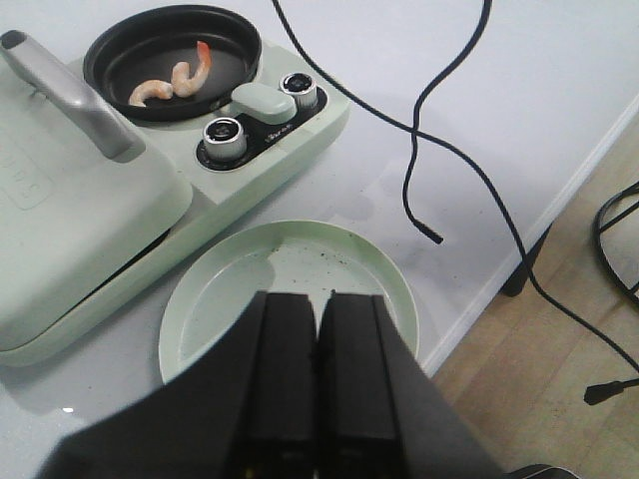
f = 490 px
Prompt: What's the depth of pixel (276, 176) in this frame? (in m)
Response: Approximately 0.410 m.

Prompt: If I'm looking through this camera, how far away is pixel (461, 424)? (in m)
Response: Approximately 0.074 m.

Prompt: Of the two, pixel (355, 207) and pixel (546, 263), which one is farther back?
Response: Pixel (546, 263).

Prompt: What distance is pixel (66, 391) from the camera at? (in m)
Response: Approximately 0.348 m.

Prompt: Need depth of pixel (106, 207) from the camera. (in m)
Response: Approximately 0.319 m.

